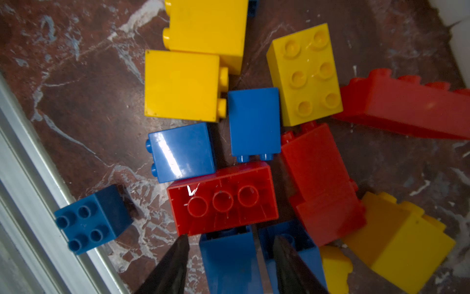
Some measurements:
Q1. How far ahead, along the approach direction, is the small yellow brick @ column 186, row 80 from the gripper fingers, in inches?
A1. Still 1.2 inches.

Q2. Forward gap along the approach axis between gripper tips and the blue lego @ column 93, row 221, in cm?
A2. That'd be 1.7 centimeters.

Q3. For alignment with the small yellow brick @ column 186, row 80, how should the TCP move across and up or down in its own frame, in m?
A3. You'd move 0.021 meters to the left and 0.078 meters up.

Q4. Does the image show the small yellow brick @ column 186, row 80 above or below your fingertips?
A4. The small yellow brick @ column 186, row 80 appears above the fingertips in the image.

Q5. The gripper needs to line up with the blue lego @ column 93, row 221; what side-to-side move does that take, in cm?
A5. 8.8 centimeters to the left, approximately.

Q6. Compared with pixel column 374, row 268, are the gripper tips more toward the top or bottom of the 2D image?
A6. The gripper tips are nearer the top of the 2D image than pixel column 374, row 268.

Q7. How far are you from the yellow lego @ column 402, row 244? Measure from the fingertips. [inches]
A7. Something like 3.9 inches.

